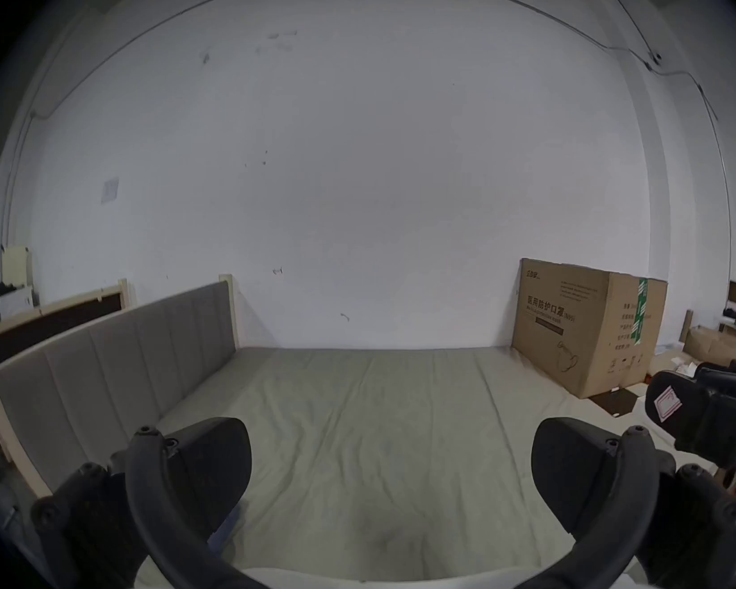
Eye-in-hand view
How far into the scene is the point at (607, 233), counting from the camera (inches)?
About 44.7 in.
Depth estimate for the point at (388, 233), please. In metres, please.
1.164 m or so.
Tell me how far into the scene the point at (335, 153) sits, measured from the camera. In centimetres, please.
109.1 cm.
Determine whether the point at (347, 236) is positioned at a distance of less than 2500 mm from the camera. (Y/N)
Y
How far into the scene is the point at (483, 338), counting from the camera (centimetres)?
Somewhere near 126.2 cm.
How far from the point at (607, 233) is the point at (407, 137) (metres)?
That's roughly 1.424 m.
